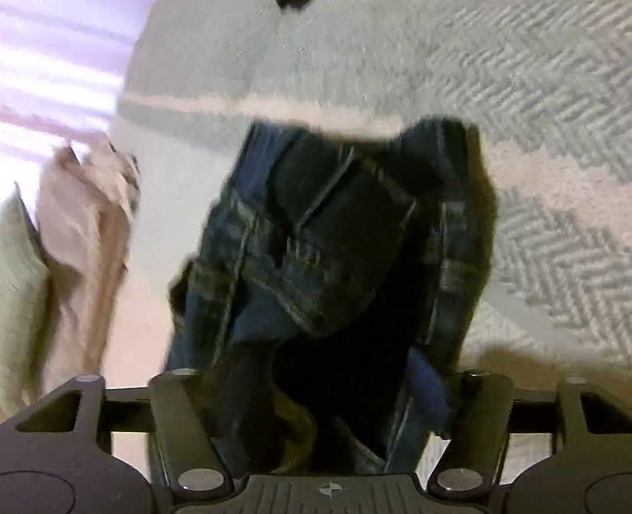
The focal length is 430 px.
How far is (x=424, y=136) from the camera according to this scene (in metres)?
0.20

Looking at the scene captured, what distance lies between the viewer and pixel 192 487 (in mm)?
56

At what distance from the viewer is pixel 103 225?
751mm

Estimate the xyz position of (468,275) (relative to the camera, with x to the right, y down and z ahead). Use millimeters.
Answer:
(65, 8, 181)

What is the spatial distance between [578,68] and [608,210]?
6.4cm

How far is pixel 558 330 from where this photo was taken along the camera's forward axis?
151 mm

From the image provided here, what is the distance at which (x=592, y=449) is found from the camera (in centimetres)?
5.8

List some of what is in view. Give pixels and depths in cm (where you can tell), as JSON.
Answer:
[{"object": "bedspread", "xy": [596, 105], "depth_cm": 14.5}, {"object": "jeans", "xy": [331, 241]}]

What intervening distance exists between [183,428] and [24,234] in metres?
0.89

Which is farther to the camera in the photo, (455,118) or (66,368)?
(66,368)

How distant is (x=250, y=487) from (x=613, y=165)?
0.16 m

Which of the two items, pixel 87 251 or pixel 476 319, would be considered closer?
pixel 476 319

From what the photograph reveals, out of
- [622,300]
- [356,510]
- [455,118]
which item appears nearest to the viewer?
[356,510]

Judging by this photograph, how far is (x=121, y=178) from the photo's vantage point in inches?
29.48

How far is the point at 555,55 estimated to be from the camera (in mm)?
161

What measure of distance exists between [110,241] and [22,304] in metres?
0.24

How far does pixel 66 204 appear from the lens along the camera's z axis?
0.75 metres

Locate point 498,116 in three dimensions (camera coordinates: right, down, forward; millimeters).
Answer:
(86, -65, 187)
